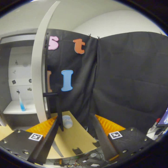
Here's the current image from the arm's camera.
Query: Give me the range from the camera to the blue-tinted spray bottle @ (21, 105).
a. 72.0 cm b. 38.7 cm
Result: b
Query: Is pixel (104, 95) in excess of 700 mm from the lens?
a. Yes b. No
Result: a
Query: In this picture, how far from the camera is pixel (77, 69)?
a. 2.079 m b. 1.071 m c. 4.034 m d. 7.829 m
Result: b
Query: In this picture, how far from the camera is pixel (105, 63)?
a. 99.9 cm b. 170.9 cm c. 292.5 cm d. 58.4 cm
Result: a
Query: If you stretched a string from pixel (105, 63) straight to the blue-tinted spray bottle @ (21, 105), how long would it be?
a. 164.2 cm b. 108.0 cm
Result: b
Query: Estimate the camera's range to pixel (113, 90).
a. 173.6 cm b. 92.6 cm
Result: b
